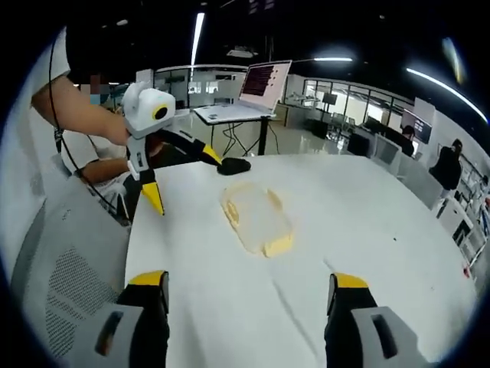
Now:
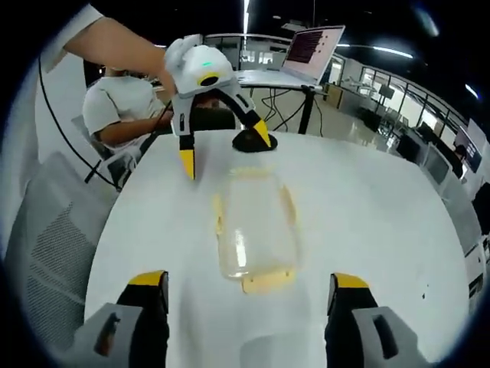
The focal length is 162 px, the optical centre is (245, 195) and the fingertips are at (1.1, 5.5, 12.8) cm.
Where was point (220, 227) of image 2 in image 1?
[236, 222]
